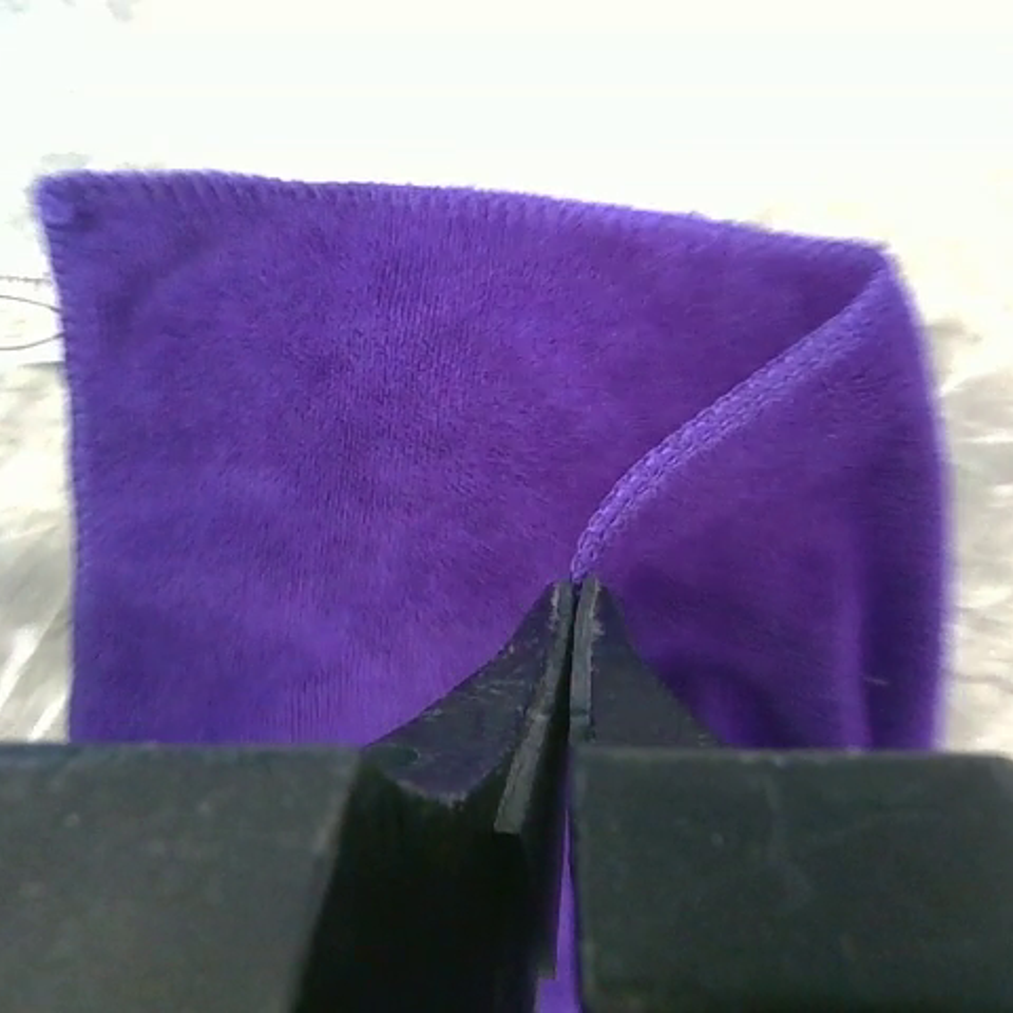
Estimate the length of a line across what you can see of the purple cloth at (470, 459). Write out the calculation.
Physical span: about 18.3 cm
Edges: (73, 457), (940, 463)
Apparent span = sqrt((940 - 73)^2 + (463 - 457)^2) = 867 px
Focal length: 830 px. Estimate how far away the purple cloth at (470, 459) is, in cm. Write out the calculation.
Distance from the camera = focal length * physical span / apparent span = 830 * 18.3 / 867 = 17.5 cm
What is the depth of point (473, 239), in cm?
16.3
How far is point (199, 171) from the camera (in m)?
0.17
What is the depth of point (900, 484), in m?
0.17
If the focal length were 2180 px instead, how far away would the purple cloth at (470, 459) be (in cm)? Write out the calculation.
Distance from the camera = focal length * physical span / apparent span = 2180 * 18.3 / 867 = 46.0 cm
